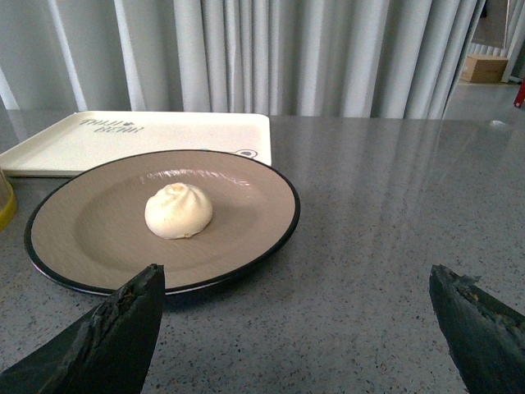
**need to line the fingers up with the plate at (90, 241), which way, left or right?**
Left

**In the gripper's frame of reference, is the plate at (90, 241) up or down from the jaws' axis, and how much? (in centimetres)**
9.2 cm down

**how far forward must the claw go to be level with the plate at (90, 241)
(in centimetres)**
13.7 cm

